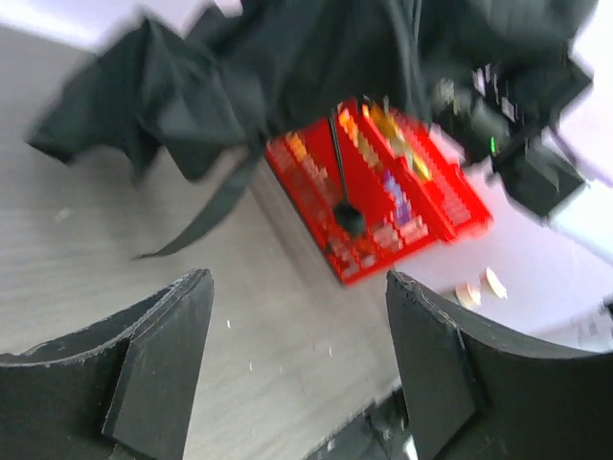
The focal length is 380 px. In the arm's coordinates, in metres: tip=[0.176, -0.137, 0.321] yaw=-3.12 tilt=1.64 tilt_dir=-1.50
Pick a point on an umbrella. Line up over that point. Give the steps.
Umbrella: at (286, 68)
Going straight down, the gripper lands at: (73, 451)
Offset right in the picture ≈ -0.008 m (measured in the arm's xy plane; from this camera angle, the point appears right of the landing spot)
Offset up in the picture ≈ 0.204 m
Picture right, in the arm's axes = (cos(yaw), sin(yaw)) = (cos(-3.12), sin(-3.12)) = (-1.000, -0.022)
Picture up, in the arm's axes = (-sin(yaw), cos(yaw)) = (0.022, -1.000)
Move = offset right × picture right + offset up × picture up = -0.008 × (-1.000, -0.022) + 0.204 × (0.022, -1.000) = (0.012, -0.204) m
New position = tip + move = (0.176, -0.137) + (0.012, -0.204) = (0.188, -0.341) m
Distance to move = √(0.012² + (-0.204)²) = 0.204 m
Lined up before moving (within 0.02 m)? 0.204 ≥ 0.02, so no
